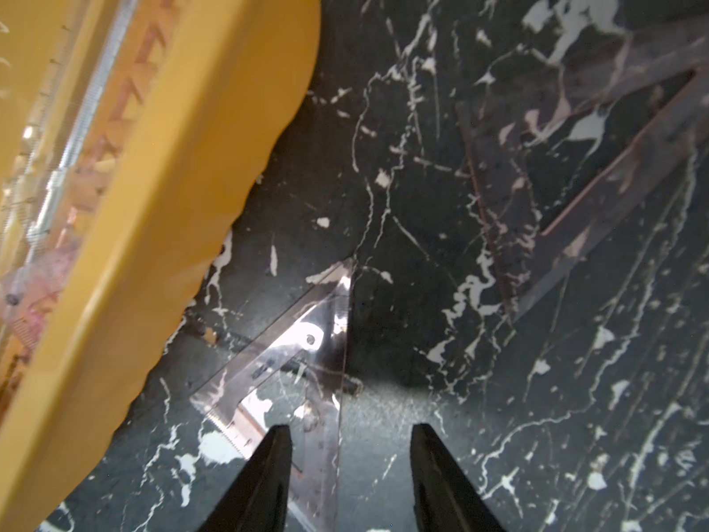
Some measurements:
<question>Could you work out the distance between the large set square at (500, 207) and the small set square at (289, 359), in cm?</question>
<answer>It's about 9.3 centimetres.</answer>
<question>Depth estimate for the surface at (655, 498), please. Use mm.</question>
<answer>It's roughly 116 millimetres from the lens.</answer>
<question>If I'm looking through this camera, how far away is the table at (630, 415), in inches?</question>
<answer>That's 4.3 inches.</answer>
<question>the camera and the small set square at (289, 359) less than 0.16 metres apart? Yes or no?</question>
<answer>Yes</answer>
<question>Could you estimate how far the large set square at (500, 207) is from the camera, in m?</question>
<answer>The camera is 0.101 metres from the large set square at (500, 207).</answer>
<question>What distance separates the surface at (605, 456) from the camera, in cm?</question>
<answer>Approximately 11.4 centimetres.</answer>
